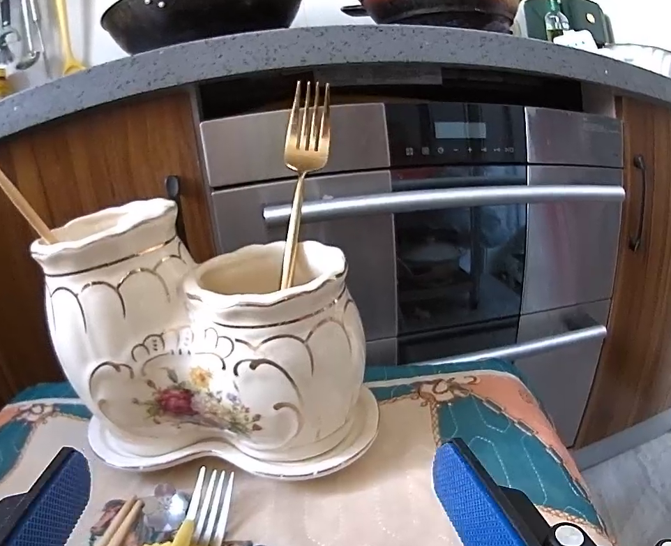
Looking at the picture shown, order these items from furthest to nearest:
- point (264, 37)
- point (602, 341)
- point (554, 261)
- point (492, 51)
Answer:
point (602, 341), point (554, 261), point (492, 51), point (264, 37)

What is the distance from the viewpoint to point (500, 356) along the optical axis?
53.3cm

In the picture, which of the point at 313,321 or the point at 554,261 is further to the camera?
the point at 554,261

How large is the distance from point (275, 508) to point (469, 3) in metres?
0.759

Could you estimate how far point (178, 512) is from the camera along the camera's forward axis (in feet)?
0.637

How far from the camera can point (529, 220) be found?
1.734 feet

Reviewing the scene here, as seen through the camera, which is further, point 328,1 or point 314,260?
point 328,1

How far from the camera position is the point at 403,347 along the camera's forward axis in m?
0.555

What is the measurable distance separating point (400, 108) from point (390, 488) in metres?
0.386

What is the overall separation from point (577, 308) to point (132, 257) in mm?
631

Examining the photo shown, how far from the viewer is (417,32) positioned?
0.403 m

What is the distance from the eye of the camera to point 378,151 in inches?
18.26

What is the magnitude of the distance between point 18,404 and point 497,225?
0.563 m

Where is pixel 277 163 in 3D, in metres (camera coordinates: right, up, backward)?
(-0.059, 0.117, -0.445)

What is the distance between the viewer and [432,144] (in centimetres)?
47.4

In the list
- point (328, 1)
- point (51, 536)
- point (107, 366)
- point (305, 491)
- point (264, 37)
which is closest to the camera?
point (51, 536)

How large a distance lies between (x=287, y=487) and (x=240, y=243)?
300 mm

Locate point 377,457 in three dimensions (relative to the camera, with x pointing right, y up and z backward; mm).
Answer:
(27, -105, -232)

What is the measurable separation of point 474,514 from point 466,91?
22.31 inches

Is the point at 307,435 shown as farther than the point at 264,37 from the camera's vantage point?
No

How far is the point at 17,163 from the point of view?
0.373 metres

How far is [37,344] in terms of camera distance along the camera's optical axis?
442 millimetres

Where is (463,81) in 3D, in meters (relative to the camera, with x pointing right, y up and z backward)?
(0.190, 0.275, -0.556)
